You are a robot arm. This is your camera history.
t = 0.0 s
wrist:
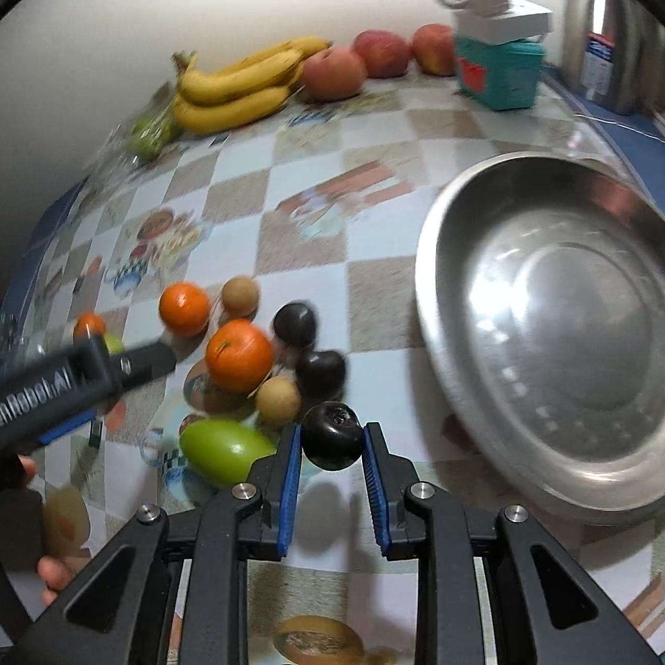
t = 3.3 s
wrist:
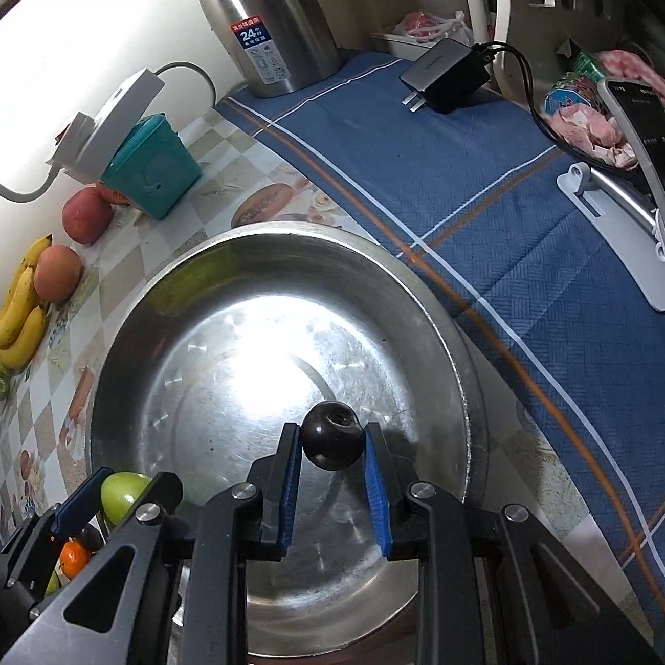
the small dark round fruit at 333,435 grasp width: 2.3 cm
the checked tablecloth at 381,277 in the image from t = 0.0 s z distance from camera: 18.8 cm
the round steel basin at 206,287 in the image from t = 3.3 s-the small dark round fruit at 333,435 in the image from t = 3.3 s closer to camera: the small dark round fruit
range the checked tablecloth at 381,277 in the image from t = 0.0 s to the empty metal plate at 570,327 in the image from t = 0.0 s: 12.4 cm
